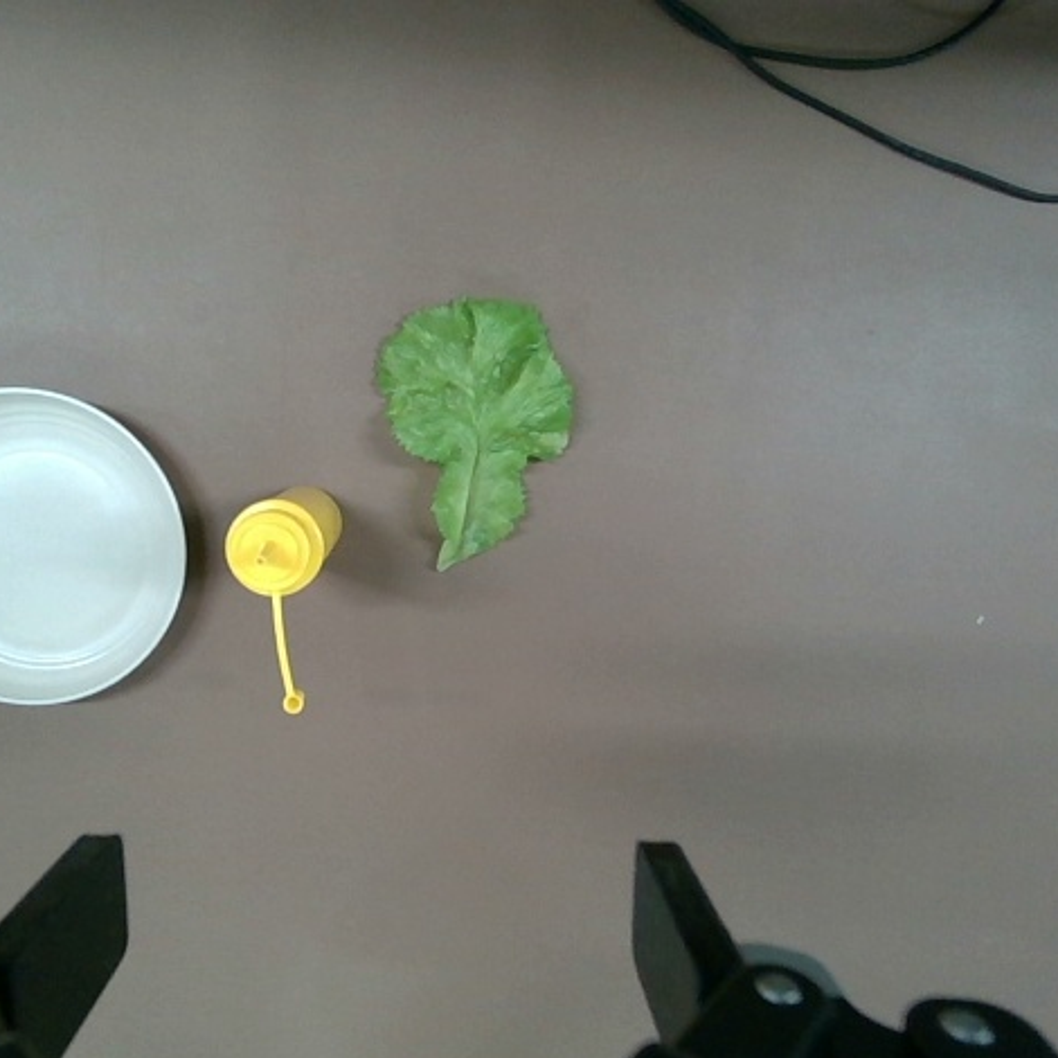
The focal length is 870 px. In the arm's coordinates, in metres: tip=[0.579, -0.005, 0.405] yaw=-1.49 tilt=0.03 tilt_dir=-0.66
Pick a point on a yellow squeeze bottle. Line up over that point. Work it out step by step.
Yellow squeeze bottle: pixel (282, 539)
Spot straight below the gripper: (411, 577)
Offset right in the image: about -0.058 m
Offset up in the image: about 0.039 m
Image right, in the arm's axes = (cos(yaw), sin(yaw)) = (cos(-1.49), sin(-1.49)) = (0.081, -0.997)
Image up, in the arm's axes = (-sin(yaw), cos(yaw)) = (0.997, 0.081)
Move = offset right * image right + offset up * image up = -0.058 * (0.081, -0.997) + 0.039 * (0.997, 0.081) = (0.034, 0.061) m
Target = tip + move = (0.579, -0.005) + (0.034, 0.061) = (0.613, 0.056) m
Length of the move = sqrt(0.034^2 + 0.061^2) = 0.070 m
Lined up before moving (within 0.02 m)? 0.070 >= 0.02, so no
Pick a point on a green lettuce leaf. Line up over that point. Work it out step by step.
Green lettuce leaf: pixel (476, 392)
Spot straight below the gripper: (411, 577)
Offset right in the image: about 0.042 m
Offset up in the image: about 0.116 m
Image right, in the arm's axes = (cos(yaw), sin(yaw)) = (cos(-1.49), sin(-1.49)) = (0.081, -0.997)
Image up, in the arm's axes = (-sin(yaw), cos(yaw)) = (0.997, 0.081)
Move = offset right * image right + offset up * image up = 0.042 * (0.081, -0.997) + 0.116 * (0.997, 0.081) = (0.119, -0.032) m
Target = tip + move = (0.579, -0.005) + (0.119, -0.032) = (0.698, -0.037) m
Length of the move = sqrt(0.119^2 + (-0.032)^2) = 0.123 m
Lined up before moving (within 0.02 m)? 0.123 >= 0.02, so no
